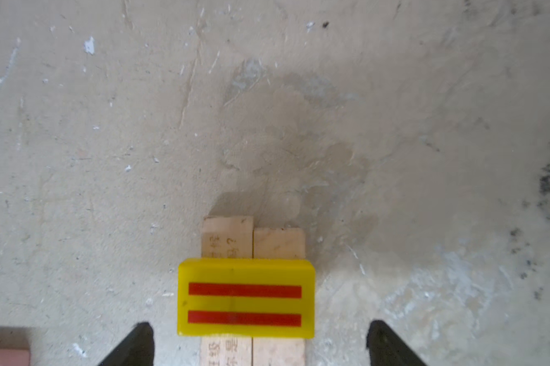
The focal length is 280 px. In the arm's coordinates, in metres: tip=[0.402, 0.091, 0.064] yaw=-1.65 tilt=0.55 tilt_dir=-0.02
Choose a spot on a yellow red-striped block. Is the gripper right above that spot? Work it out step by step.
Yellow red-striped block: at (246, 299)
Where the gripper would land: (257, 314)
Gap right in the image ≈ -0.004 m
Gap up in the image ≈ 0.006 m
Image right, in the arm's axes = (cos(yaw), sin(yaw)) = (cos(-1.65), sin(-1.65)) = (-0.079, -0.997)
Image up, in the arm's axes = (-sin(yaw), cos(yaw)) = (0.997, -0.079)
Move = gap right · image right + gap up · image up = -0.004 · (-0.079, -0.997) + 0.006 · (0.997, -0.079) = (0.006, 0.004) m
Goal = tip + move = (0.402, 0.091) + (0.006, 0.004) = (0.408, 0.095) m
Length of the move = √(0.006² + 0.004²) = 0.007 m
Lined up (within 0.02 m)? 0.007 < 0.02, so yes
